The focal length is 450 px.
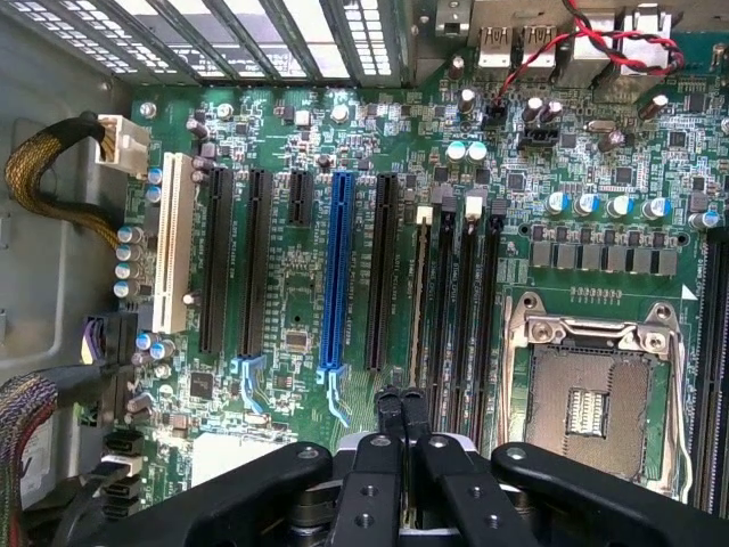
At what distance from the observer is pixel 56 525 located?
0.22 metres

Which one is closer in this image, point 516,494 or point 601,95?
point 516,494

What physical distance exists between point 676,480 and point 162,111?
0.967 feet

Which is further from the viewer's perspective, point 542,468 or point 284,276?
point 284,276

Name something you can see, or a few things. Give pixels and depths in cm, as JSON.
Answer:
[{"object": "CPU socket", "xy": [591, 375], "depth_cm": 19.5}, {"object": "ram", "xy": [419, 298], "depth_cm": 20.3}]

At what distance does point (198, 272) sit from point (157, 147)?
6.7 cm

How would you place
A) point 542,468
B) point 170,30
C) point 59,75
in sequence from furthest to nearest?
point 59,75
point 170,30
point 542,468

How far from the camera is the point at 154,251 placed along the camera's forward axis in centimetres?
22.6

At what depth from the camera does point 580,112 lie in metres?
0.20

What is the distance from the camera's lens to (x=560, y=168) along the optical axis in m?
0.20

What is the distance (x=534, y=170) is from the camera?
0.20 m

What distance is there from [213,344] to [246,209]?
0.07 m

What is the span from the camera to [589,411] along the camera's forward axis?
0.20 m

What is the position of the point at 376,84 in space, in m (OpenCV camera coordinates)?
(0.006, -0.091, 0.209)

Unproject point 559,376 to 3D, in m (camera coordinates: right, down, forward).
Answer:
(0.087, 0.043, 0.197)

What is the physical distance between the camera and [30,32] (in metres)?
0.18

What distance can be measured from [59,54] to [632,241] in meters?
0.26

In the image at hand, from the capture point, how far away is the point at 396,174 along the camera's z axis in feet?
0.67
